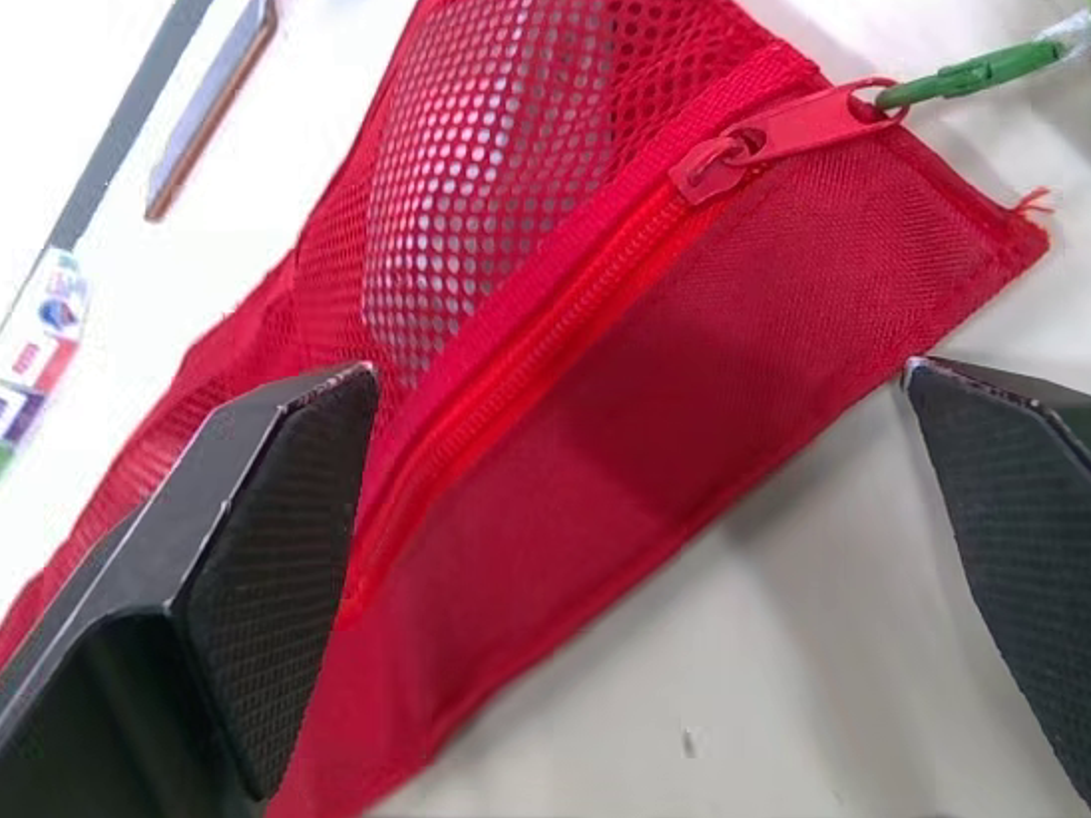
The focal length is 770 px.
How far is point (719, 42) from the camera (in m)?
0.125
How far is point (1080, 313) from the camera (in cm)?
9.0
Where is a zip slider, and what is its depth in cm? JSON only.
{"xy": [829, 116], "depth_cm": 10.4}
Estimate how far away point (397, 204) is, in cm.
15.2
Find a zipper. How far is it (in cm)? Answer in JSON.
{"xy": [675, 213], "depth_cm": 11.0}
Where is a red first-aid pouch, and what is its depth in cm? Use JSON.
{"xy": [614, 243], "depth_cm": 11.2}
